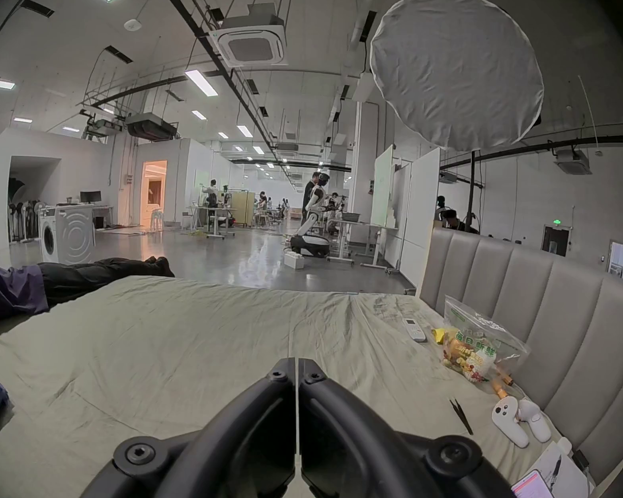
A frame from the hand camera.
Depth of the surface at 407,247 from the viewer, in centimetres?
That's 314.5 centimetres.
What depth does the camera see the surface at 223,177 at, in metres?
It's about 6.884 metres away.
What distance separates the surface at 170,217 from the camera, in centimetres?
The camera is 614.4 centimetres from the surface at 170,217.
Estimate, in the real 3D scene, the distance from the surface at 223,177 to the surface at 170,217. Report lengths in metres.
About 2.150 metres apart.
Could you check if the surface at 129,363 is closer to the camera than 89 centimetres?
yes
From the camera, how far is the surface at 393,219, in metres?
Roughly 3.607 metres from the viewpoint.
